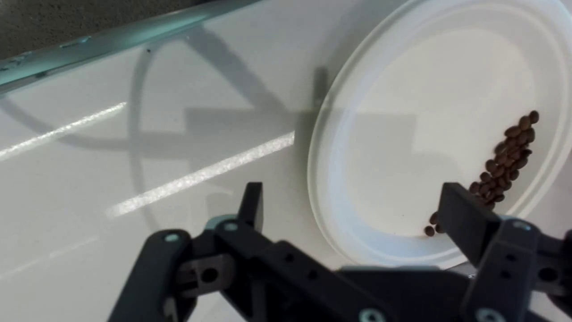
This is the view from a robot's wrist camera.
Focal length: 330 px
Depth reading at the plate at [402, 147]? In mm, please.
About 240 mm

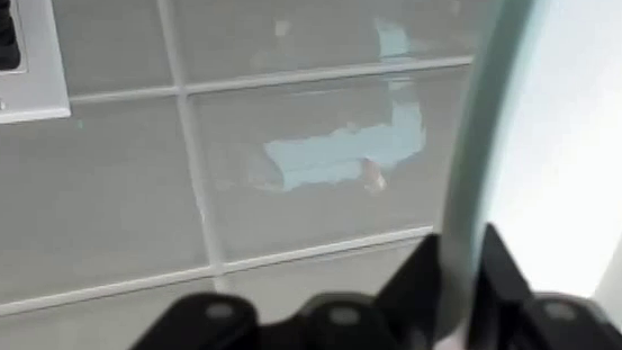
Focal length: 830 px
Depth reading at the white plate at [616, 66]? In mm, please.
About 211 mm

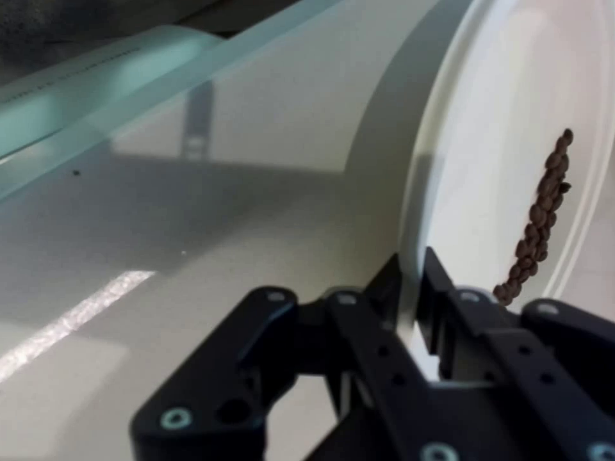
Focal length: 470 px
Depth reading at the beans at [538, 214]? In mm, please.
About 274 mm

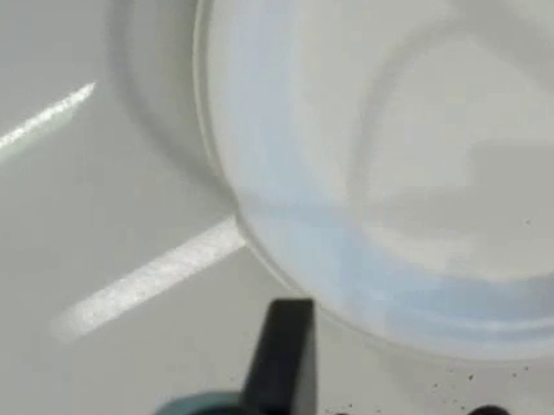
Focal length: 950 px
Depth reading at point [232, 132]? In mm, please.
About 335 mm

